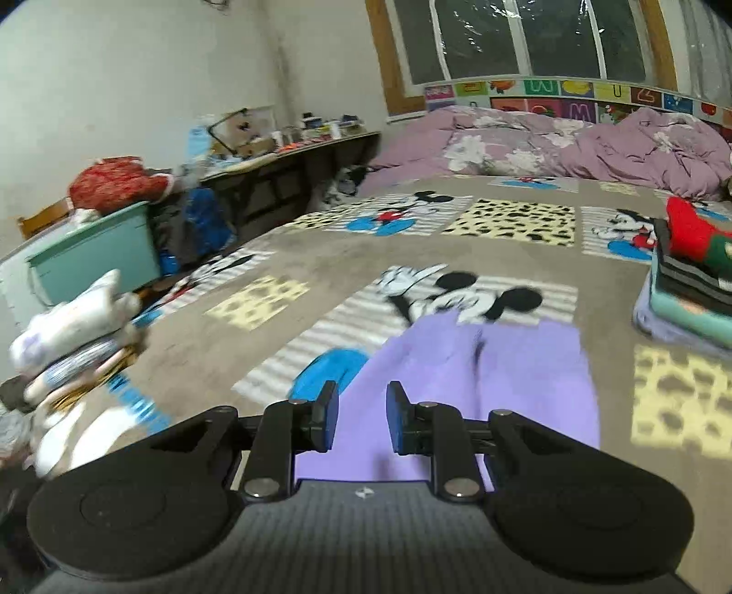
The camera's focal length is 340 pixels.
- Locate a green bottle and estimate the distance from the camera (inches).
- This photo doesn't show any green bottle.
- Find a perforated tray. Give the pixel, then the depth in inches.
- I don't see the perforated tray anywhere in the frame.
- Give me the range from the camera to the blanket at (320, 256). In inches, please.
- 26.3 inches.
